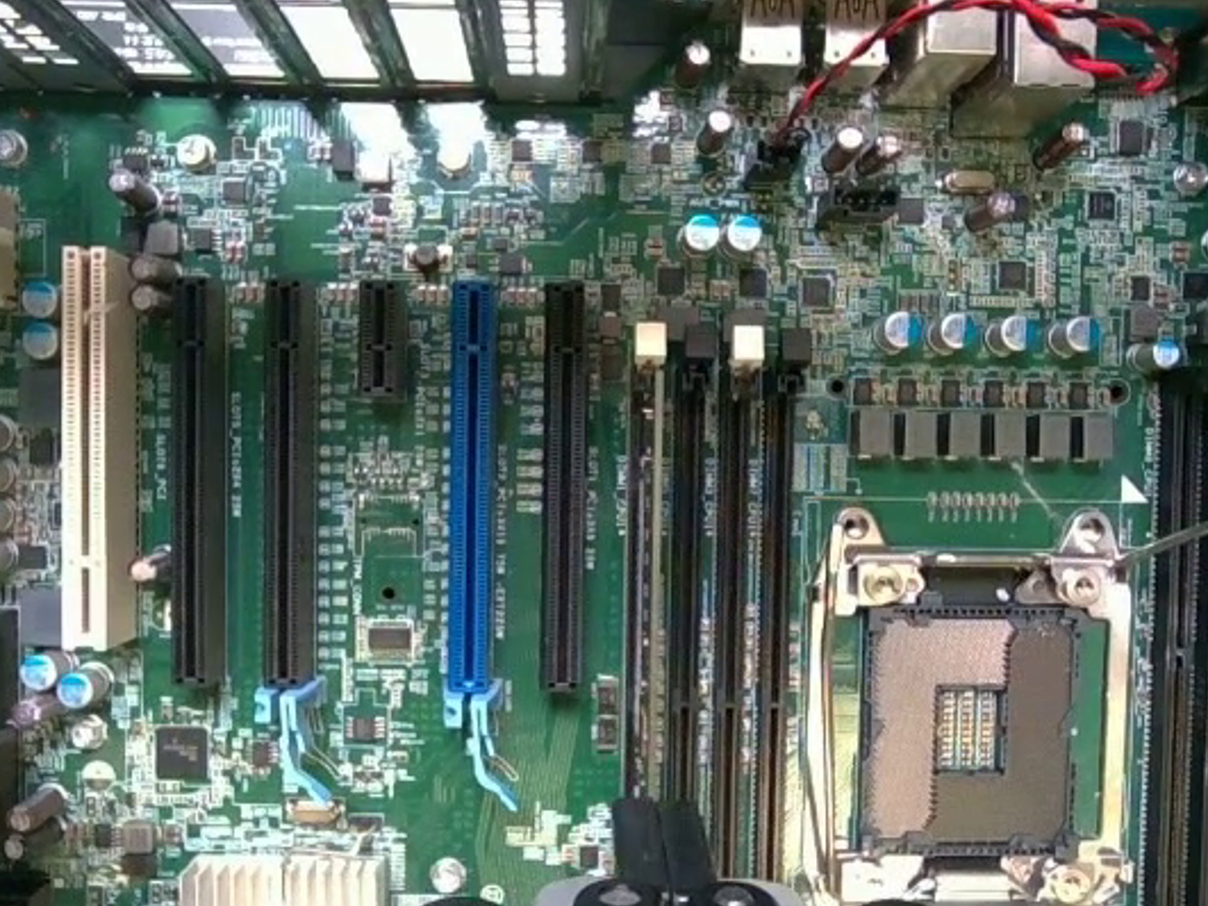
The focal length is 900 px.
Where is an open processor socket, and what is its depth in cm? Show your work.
Location: (967, 722)
Edges: (965, 897), (968, 553)
Span in pixels = sqrt((968 - 965)^2 + (897 - 553)^2) = 344 px
Real span ≈ 8.1 cm
Distance = focal length * real span / span in pixels = 900 * 8.1 / 344 = 21.2 cm
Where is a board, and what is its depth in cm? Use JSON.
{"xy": [387, 506], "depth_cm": 20.6}
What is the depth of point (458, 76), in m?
0.194
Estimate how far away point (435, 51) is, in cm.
18.5
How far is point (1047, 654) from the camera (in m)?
0.209
